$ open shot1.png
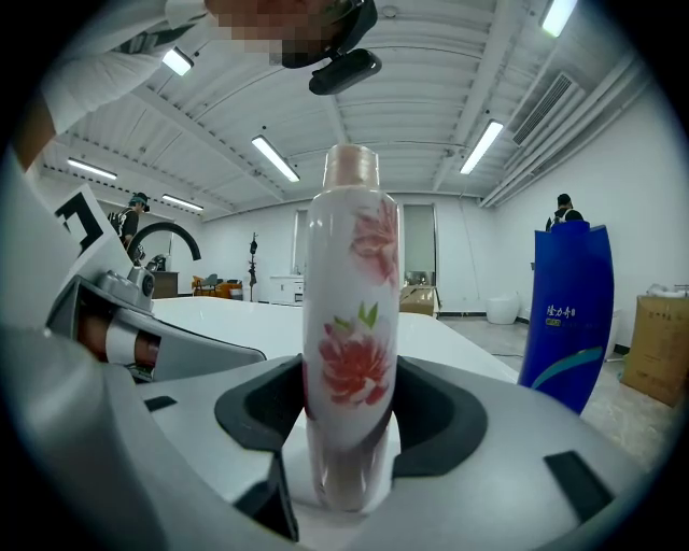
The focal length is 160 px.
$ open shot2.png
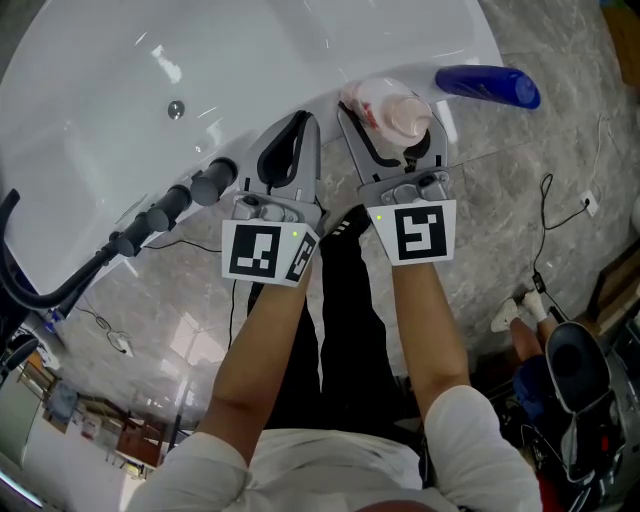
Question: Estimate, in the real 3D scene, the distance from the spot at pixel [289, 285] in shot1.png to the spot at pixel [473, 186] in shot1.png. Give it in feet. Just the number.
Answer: 15.4

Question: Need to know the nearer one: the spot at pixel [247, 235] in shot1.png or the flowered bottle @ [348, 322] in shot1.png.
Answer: flowered bottle @ [348, 322] in shot1.png

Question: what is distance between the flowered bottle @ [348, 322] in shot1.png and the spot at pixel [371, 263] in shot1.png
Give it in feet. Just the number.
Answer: 0.1

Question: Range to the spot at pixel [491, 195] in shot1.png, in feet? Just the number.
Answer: 8.2

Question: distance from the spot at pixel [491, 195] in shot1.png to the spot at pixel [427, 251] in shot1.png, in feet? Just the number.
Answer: 6.1

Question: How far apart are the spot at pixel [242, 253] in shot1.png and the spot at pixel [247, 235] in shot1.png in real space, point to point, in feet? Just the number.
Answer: 1.8

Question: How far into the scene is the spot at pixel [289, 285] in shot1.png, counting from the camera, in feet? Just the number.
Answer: 11.1

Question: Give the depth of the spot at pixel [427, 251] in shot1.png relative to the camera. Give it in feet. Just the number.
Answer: 11.4

